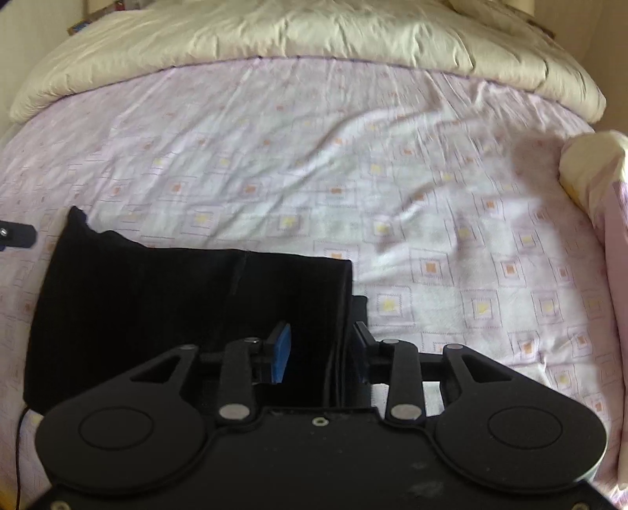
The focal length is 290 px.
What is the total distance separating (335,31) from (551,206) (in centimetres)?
46.1

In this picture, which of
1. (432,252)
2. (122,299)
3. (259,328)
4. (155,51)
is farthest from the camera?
(155,51)

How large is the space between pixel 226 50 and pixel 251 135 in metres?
0.275

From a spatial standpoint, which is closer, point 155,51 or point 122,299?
point 122,299

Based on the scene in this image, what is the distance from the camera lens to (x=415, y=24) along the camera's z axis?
425 mm

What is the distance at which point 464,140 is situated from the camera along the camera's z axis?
352 millimetres

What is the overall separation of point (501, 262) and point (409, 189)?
0.406 feet

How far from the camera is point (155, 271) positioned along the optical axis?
0.206 m

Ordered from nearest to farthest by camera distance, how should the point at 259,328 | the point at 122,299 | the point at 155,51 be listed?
the point at 259,328, the point at 122,299, the point at 155,51

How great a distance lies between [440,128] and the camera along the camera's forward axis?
1.188 ft

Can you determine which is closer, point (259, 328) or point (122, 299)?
point (259, 328)

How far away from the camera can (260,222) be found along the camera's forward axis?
0.265 meters

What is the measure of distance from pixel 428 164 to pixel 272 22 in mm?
400

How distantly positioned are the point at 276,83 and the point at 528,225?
16.39 inches

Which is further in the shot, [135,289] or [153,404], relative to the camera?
[135,289]

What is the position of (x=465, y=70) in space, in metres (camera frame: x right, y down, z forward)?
(0.295, -0.386, 0.451)

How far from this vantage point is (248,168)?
0.989ft

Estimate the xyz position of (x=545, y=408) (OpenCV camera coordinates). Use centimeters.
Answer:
(5.3, 3.5, 4.7)

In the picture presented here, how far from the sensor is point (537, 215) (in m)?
0.285

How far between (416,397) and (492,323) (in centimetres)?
20.6

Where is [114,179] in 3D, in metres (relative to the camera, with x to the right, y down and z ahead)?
(-0.254, -0.099, 0.287)

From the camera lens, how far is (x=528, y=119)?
409 millimetres

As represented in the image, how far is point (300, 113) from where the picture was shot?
1.186 feet
